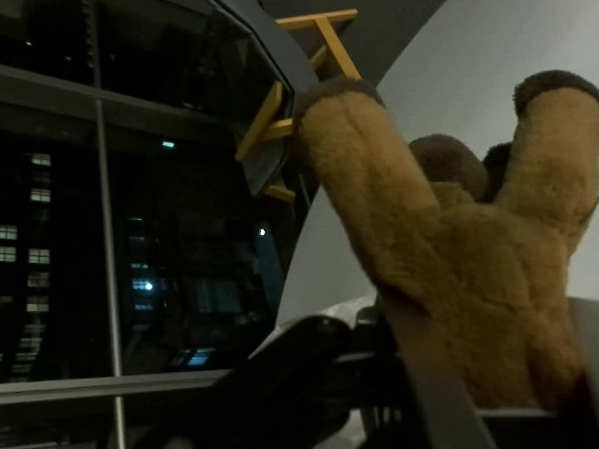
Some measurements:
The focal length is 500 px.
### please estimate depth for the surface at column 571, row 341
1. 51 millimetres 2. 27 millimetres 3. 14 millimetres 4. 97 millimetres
4

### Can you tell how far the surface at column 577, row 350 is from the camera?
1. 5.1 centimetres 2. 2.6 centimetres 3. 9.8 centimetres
3

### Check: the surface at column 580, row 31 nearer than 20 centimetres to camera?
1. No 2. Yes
1

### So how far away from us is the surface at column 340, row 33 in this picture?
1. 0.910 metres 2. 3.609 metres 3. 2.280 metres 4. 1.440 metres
3

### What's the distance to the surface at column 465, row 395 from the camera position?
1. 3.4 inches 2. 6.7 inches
1

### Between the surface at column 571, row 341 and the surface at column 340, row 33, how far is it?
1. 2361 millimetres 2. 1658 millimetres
1

